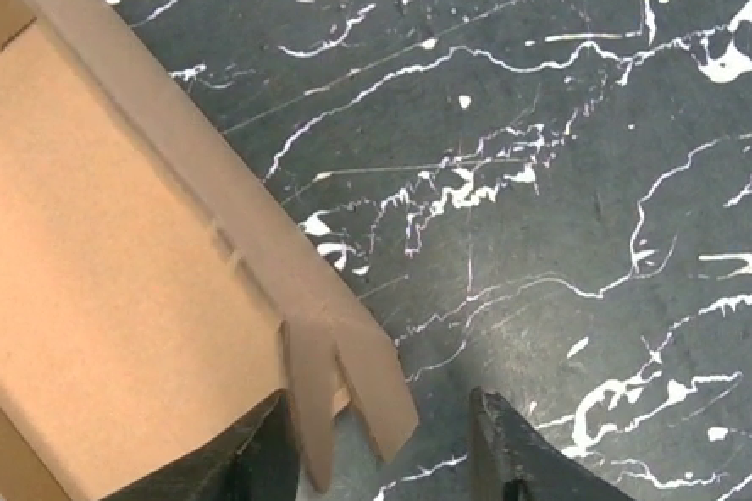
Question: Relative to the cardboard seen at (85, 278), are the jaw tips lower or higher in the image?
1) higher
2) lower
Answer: 2)

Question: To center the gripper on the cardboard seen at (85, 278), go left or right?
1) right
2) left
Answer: 2)

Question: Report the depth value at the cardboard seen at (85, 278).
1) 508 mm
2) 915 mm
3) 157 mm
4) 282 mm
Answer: 4)

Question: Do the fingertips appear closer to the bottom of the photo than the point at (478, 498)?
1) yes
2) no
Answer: 2)

